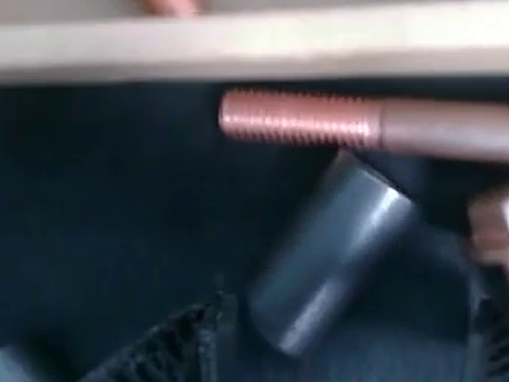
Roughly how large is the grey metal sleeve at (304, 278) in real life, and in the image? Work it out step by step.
Real size: about 3.7 cm
Edge pixels: (260, 334), (384, 178)
Size in the image = sqrt((384 - 260)^2 + (334 - 178)^2) = 199 px
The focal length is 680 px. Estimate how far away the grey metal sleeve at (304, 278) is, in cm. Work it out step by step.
Distance from the camera = focal length * real size / size in the image = 680 * 3.7 / 199 = 12.6 cm
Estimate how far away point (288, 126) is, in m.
0.120
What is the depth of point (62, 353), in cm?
14.1
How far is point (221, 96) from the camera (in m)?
0.129
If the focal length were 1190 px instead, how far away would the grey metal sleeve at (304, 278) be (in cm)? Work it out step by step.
Distance from the camera = focal length * real size / size in the image = 1190 * 3.7 / 199 = 22.1 cm
